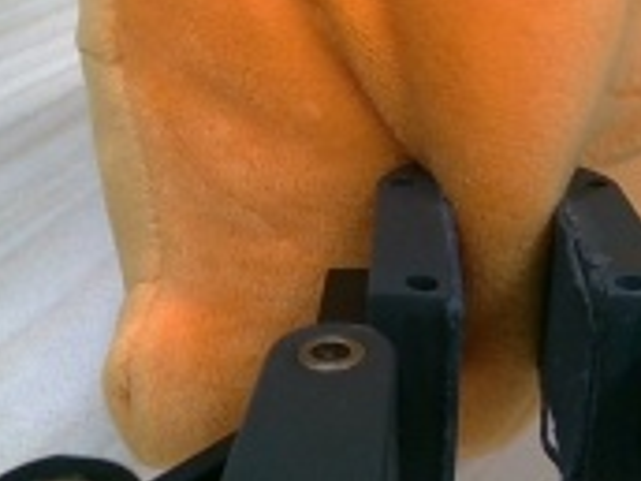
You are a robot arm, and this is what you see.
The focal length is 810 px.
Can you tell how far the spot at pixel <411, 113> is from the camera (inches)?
3.6 in.
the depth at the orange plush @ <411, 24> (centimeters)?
8.7 cm.
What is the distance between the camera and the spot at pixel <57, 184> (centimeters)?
18.8 cm.
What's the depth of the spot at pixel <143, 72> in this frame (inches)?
3.9 in.
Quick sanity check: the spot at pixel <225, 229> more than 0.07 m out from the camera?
Yes.
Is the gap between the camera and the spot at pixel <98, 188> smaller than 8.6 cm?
No.
